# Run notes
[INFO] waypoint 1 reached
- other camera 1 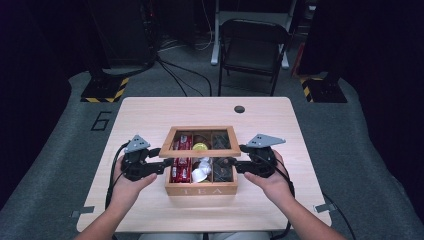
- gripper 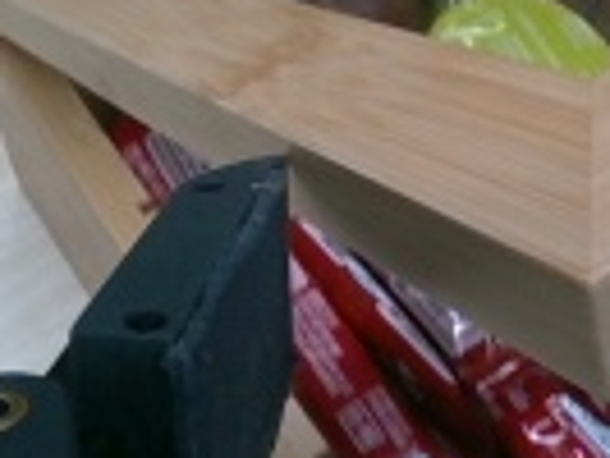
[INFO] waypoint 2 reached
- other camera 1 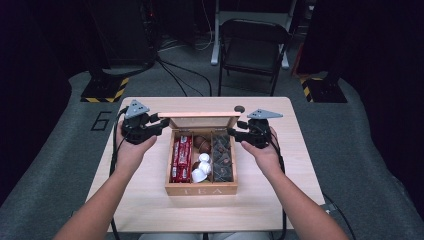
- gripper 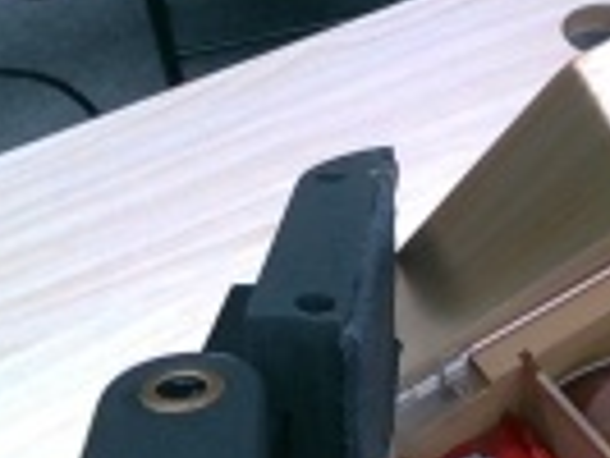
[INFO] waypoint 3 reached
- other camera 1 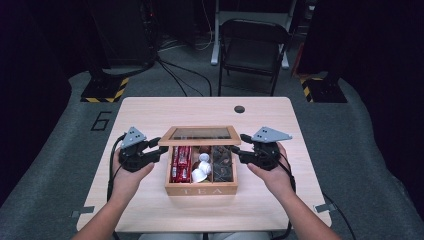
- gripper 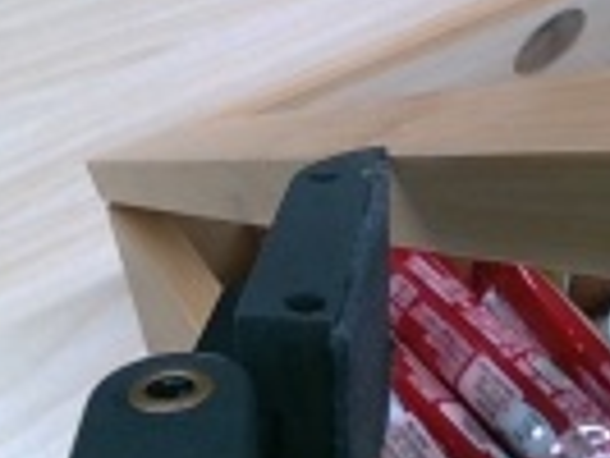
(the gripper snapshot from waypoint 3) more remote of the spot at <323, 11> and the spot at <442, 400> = the spot at <323, 11>
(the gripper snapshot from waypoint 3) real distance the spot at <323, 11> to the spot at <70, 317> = 18.6 cm
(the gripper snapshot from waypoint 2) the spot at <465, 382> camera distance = 28.6 cm
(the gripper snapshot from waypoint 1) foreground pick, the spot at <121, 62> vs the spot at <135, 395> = the spot at <135, 395>
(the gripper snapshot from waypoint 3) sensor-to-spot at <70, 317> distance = 34.2 cm
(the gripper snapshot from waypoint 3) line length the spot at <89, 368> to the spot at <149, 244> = 8.3 cm
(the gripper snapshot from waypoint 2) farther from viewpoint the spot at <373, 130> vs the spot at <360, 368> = the spot at <373, 130>
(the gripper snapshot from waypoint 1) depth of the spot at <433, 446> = 20.0 cm
